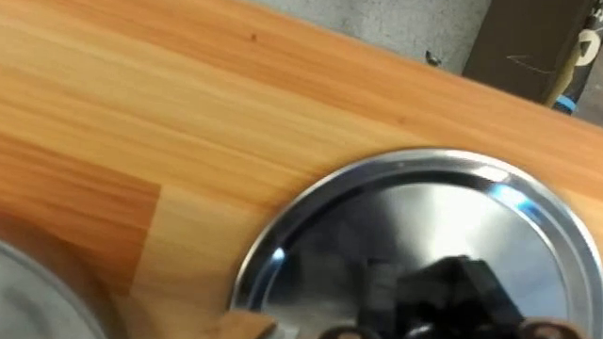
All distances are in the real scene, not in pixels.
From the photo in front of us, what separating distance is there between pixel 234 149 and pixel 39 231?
0.050 meters

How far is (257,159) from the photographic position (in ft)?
0.548

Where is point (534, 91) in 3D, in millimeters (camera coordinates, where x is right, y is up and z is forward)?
(146, 48, 435)

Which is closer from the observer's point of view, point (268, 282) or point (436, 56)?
point (268, 282)

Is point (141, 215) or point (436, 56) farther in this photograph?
point (436, 56)

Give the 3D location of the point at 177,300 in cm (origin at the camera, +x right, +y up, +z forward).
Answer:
(-3.1, -3.3, 17.3)

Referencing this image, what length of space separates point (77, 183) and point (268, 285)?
2.06 inches

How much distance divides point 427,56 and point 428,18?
0.040 metres

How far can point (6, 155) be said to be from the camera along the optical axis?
6.45 inches

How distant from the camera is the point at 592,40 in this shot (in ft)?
1.254

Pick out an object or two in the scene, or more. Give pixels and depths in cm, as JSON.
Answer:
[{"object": "lid", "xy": [431, 223], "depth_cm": 17.2}]

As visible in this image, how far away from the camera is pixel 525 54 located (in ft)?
1.669

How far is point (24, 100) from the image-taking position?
6.36 inches

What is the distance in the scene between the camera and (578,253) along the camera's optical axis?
0.569ft

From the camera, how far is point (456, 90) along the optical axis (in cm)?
16.6

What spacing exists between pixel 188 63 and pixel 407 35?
0.622 m

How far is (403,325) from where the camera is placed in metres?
0.130
